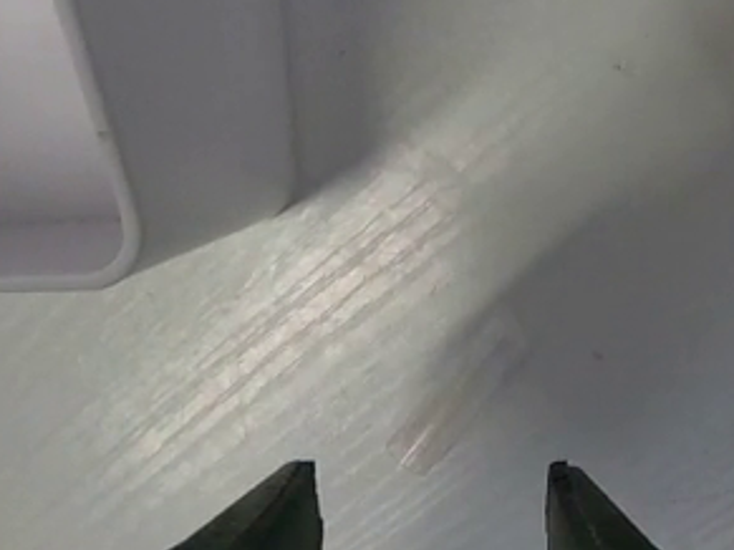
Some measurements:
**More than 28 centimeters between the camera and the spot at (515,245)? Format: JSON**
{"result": false}

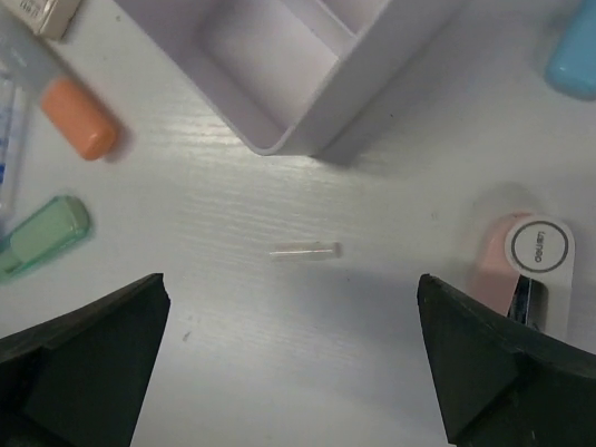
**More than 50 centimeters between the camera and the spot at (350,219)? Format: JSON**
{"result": false}

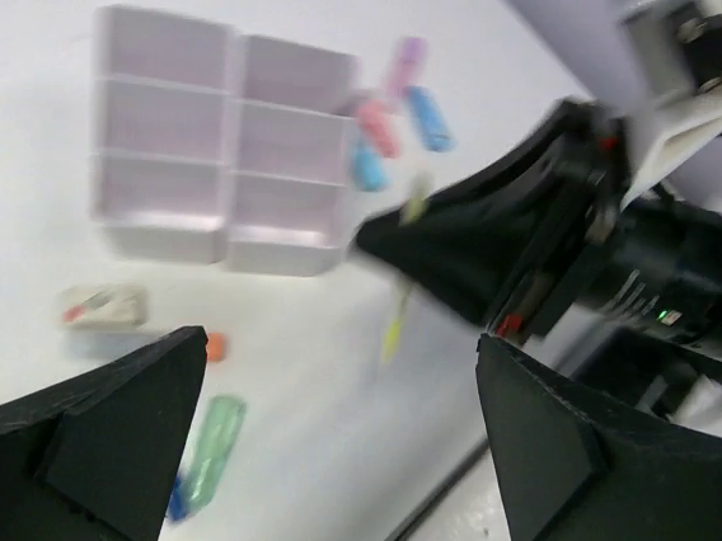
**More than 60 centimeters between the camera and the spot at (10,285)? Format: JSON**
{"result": false}

